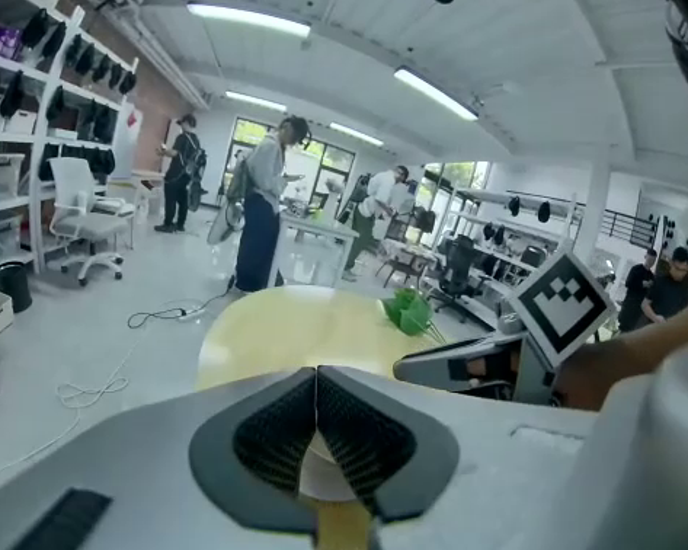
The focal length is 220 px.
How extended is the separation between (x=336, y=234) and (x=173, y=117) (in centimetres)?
457.6

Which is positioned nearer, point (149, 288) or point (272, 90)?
point (149, 288)

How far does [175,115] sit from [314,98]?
2904 mm

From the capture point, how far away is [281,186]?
1.46m

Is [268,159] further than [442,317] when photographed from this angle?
No

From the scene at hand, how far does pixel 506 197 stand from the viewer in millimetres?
2688

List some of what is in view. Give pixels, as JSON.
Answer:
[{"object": "bowl", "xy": [323, 475]}]

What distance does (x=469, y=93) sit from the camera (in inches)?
83.89

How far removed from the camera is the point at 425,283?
393.9 centimetres

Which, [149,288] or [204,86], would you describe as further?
[204,86]

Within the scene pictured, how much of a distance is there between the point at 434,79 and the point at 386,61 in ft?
2.36

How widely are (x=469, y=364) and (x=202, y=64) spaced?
481.8 centimetres

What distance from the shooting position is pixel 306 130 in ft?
4.66

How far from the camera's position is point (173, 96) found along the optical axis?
103.71 inches

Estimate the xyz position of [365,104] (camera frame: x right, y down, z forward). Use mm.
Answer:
(466, -3000, 3240)

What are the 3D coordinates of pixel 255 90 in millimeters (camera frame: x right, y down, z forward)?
(-1563, -3419, 3044)

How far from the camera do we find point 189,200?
2.52 meters

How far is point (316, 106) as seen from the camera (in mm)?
3388
